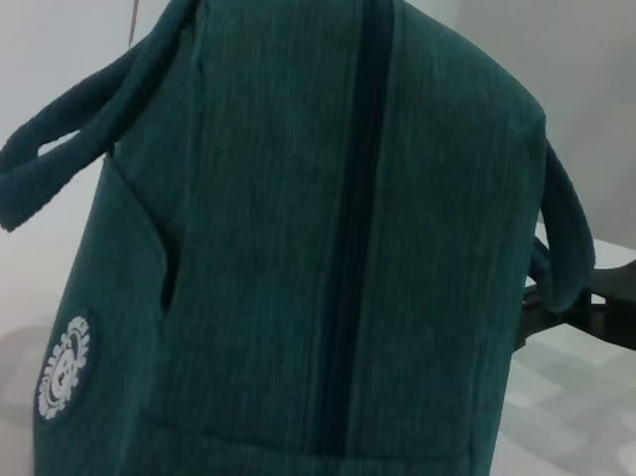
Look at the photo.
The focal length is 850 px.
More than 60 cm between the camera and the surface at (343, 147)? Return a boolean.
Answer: false
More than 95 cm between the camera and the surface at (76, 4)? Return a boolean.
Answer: false
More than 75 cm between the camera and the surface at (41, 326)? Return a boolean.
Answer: false
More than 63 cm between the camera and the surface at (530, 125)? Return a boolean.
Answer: false
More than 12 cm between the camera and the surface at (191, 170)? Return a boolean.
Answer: true
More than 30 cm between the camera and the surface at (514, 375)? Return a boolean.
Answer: true
